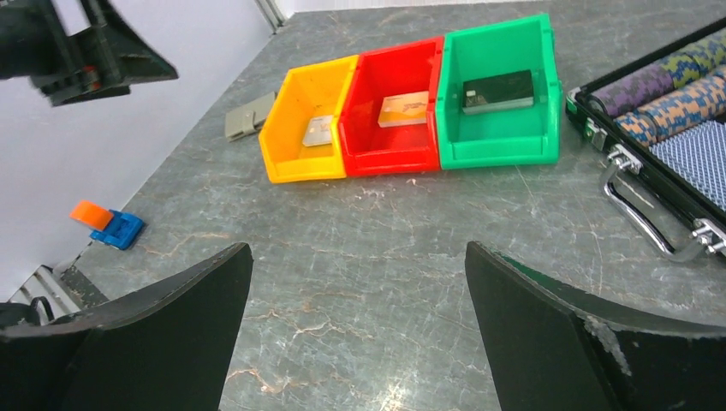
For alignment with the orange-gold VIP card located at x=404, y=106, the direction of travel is right.
